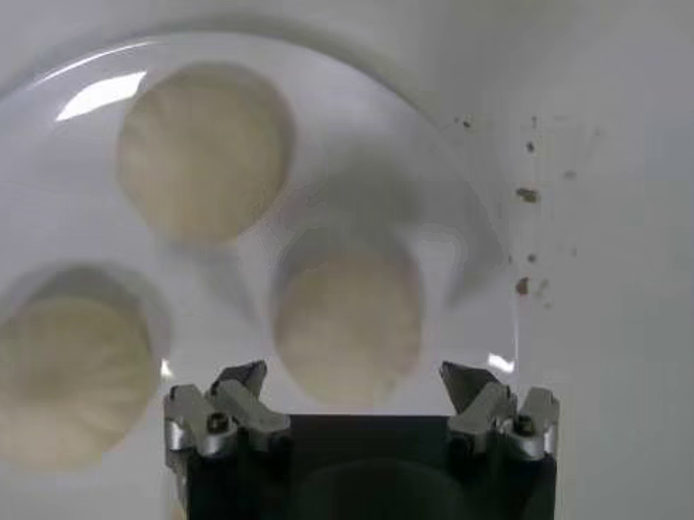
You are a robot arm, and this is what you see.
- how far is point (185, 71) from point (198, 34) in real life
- Around 19 mm
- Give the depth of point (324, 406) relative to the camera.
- Around 261 mm
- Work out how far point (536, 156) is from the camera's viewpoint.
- Around 285 mm
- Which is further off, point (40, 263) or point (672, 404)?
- Point (672, 404)
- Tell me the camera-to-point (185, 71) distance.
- Around 229 mm
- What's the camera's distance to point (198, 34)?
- Around 225 mm
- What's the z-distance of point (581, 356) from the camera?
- Around 296 mm
